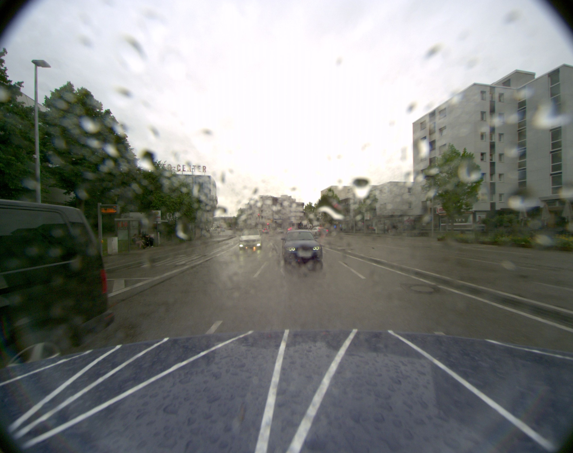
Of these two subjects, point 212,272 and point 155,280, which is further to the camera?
point 212,272

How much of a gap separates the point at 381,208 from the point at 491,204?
14904 mm

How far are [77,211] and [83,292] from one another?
1038 inches

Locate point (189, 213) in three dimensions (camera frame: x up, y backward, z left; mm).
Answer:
(1869, -24067, 11770)

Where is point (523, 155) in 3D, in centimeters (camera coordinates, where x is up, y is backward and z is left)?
(1016, -2788, -3265)

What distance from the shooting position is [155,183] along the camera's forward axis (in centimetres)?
2366

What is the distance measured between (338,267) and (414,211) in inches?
1419

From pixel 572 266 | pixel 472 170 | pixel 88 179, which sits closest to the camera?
pixel 572 266

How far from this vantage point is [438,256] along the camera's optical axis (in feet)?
31.5

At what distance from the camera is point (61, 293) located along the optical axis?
6.95 feet

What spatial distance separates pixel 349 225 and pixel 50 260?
55749mm

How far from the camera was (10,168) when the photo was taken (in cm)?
1177

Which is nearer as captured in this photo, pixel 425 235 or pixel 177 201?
pixel 177 201

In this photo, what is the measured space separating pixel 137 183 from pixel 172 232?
777 cm

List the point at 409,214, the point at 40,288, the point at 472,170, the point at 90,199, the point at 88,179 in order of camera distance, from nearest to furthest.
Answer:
1. the point at 40,288
2. the point at 472,170
3. the point at 88,179
4. the point at 90,199
5. the point at 409,214

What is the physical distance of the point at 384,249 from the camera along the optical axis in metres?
12.8

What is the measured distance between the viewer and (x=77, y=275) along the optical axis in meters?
2.29

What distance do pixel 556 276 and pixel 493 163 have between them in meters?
31.7

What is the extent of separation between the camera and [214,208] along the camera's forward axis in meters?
41.1

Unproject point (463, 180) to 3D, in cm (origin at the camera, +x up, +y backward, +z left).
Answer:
(432, -1814, -1584)

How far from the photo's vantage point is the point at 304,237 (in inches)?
442

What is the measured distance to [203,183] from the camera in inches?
1510

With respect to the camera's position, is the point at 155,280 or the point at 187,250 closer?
the point at 155,280
